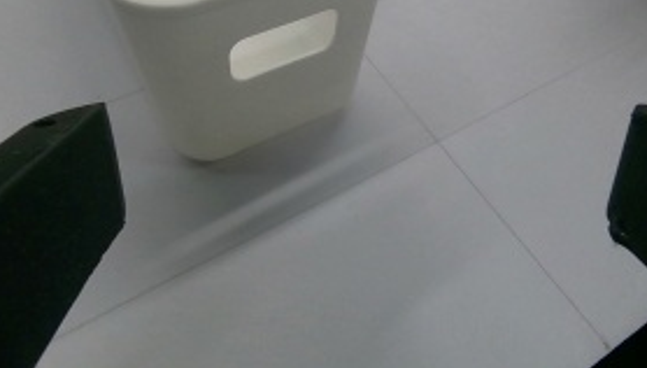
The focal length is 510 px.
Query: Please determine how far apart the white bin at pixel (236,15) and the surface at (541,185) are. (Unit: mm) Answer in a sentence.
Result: The 3D distance between the white bin at pixel (236,15) and the surface at (541,185) comes to 153 mm.
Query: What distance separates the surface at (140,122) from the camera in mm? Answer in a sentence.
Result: In this image, the depth of the surface at (140,122) is roughly 228 mm.
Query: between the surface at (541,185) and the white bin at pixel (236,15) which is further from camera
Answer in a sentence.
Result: Between the surface at (541,185) and the white bin at pixel (236,15), the one lying at greater depth is the surface at (541,185).
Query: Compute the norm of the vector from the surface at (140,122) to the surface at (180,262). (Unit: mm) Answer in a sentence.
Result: Between the surface at (140,122) and the surface at (180,262), the distance is 71 mm.
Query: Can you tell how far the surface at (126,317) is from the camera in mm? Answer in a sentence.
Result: The camera sees the surface at (126,317) at a depth of 185 mm.
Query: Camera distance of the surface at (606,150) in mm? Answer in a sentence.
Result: Along the camera's viewing axis, the surface at (606,150) is 234 mm out.
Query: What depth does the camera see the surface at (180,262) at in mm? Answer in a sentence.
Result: The estimated depth of the surface at (180,262) from the camera is 196 mm.
